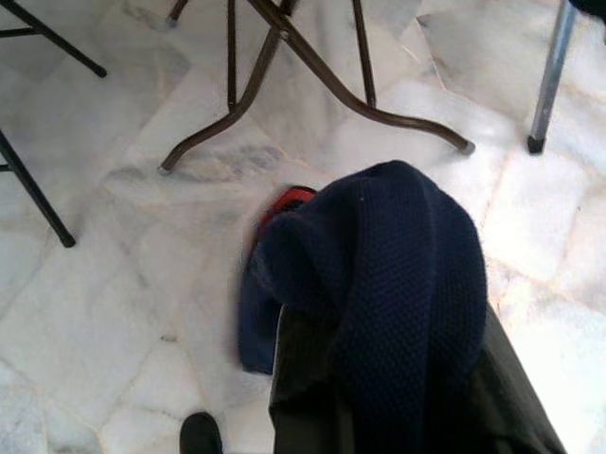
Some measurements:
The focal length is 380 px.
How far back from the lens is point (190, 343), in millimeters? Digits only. 694
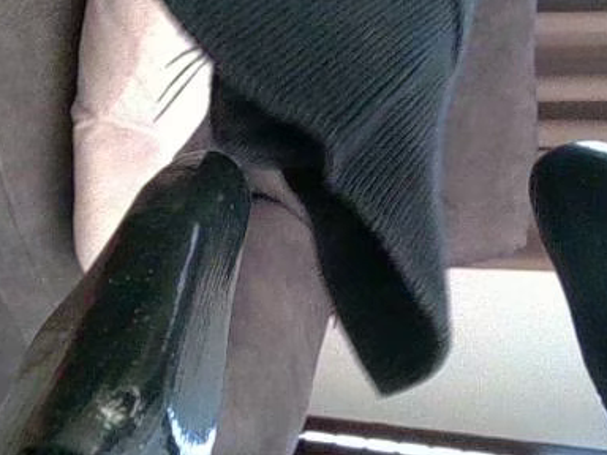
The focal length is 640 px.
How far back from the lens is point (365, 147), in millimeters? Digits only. 90
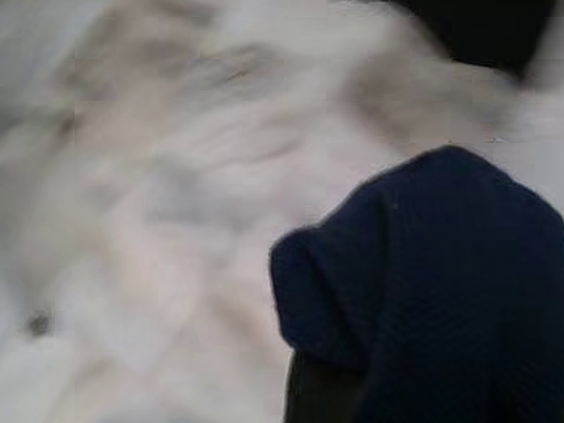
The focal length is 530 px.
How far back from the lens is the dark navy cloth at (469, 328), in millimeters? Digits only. 55
